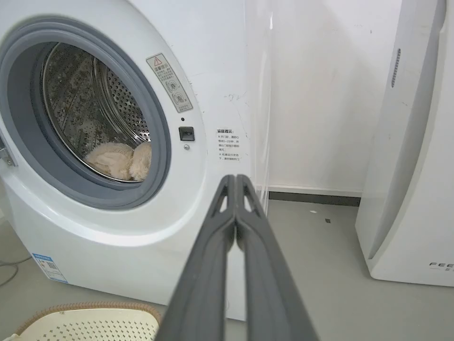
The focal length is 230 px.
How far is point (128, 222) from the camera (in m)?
0.484
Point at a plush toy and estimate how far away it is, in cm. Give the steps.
Location: (109, 157)
Endpoints: (84, 157), (131, 162)
Size in the image = √((131 − 84)² + (162 − 157)²) = 47 px
Actual size ≈ 12.2 cm
Depth = focal length × actual size / size in the image = 230 × 12.2 / 47 = 59.7 cm
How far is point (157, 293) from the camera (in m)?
0.564
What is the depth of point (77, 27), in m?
0.314
